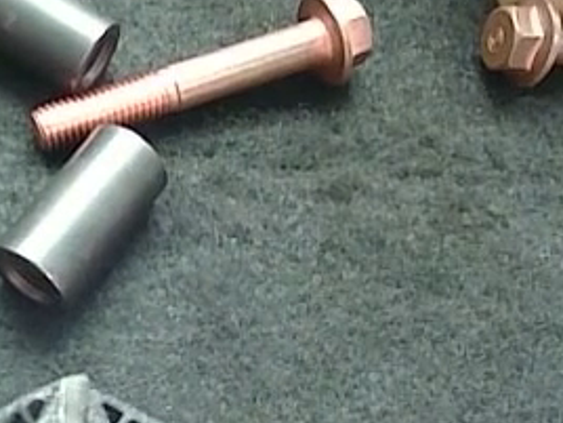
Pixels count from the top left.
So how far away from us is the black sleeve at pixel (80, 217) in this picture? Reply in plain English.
19.6 cm or so.
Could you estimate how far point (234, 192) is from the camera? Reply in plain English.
22.7 cm or so.
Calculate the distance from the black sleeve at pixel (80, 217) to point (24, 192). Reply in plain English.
Close to 2.4 cm.
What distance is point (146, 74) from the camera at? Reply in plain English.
Depth: 22.3 cm.
